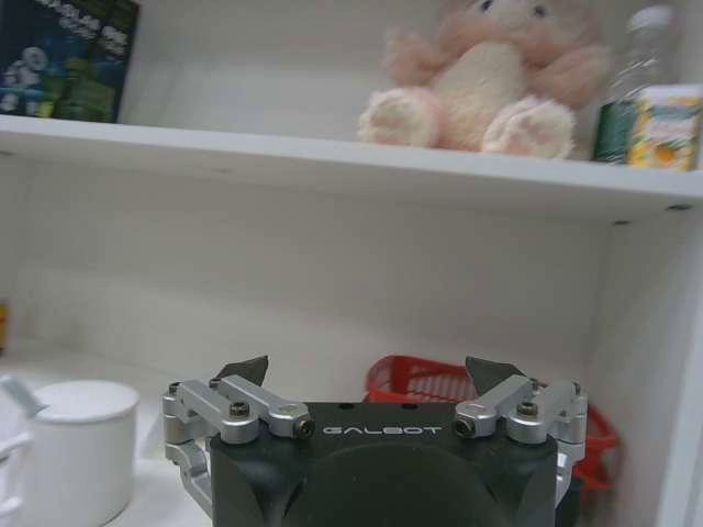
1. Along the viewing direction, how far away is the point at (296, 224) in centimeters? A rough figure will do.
Around 64 centimeters.
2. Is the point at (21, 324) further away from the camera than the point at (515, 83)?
Yes.
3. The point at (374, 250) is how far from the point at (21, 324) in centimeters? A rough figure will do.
Around 69 centimeters.
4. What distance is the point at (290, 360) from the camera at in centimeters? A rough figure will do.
Around 65 centimeters.
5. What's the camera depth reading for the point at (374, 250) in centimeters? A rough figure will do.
Around 61 centimeters.
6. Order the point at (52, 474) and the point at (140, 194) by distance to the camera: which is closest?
The point at (52, 474).
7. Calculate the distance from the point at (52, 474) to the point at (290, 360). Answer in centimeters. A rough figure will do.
Around 36 centimeters.
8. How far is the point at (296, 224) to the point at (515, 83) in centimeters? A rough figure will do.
Around 34 centimeters.
